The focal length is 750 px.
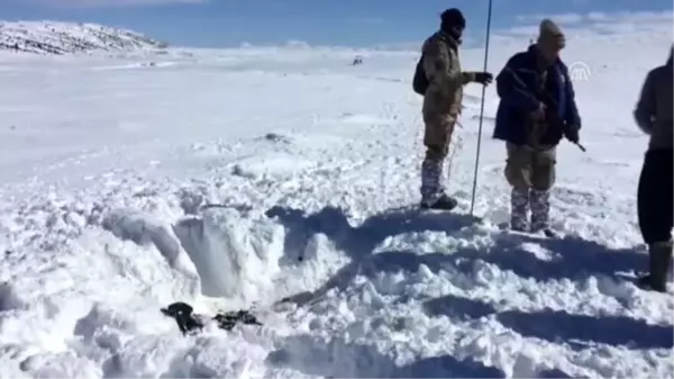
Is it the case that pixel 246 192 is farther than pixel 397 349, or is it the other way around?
pixel 246 192

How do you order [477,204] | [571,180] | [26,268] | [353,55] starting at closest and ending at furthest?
[26,268] → [477,204] → [571,180] → [353,55]

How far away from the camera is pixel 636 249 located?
6.34m

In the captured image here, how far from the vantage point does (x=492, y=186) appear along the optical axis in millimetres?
9469

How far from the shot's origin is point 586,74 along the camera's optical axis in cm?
3616

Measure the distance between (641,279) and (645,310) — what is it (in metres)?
0.49

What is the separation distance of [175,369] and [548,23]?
390cm

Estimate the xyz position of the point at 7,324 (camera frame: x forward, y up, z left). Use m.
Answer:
(4.32, -0.77, 1.89)

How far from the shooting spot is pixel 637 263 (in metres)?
5.95

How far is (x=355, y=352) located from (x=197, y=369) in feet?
3.00

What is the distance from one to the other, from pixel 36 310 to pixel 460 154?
9217 mm

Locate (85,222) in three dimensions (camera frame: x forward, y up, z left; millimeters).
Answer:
(6570, -284, 2190)

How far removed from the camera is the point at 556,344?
14.9 ft

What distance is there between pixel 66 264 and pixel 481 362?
2910 mm

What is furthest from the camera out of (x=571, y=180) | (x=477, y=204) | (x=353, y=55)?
(x=353, y=55)

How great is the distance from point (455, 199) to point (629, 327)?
10.2 feet

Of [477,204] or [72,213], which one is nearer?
[72,213]

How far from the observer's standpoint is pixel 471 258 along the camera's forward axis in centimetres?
590

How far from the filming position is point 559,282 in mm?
5527

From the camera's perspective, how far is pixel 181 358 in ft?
13.8

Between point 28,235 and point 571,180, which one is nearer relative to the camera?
point 28,235

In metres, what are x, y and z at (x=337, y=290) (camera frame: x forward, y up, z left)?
(5.49, -0.74, 0.00)

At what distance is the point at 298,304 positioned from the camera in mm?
5586
